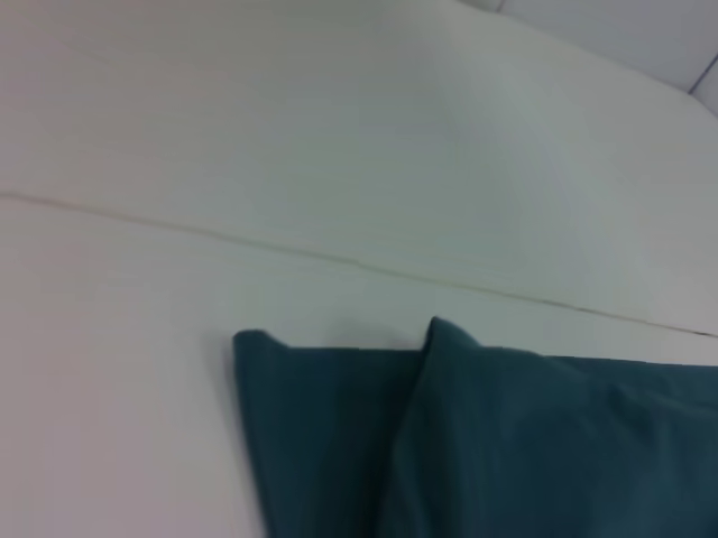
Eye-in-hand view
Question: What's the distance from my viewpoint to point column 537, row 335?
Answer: 380 millimetres.

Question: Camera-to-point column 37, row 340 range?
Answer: 242 millimetres.

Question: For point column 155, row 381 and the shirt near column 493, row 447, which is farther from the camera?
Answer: The shirt near column 493, row 447.

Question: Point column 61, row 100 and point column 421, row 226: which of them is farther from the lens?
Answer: Point column 421, row 226.

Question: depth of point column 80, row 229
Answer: 290 millimetres.

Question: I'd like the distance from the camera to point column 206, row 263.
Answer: 309 millimetres.

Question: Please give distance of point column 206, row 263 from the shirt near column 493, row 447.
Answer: 148 millimetres.

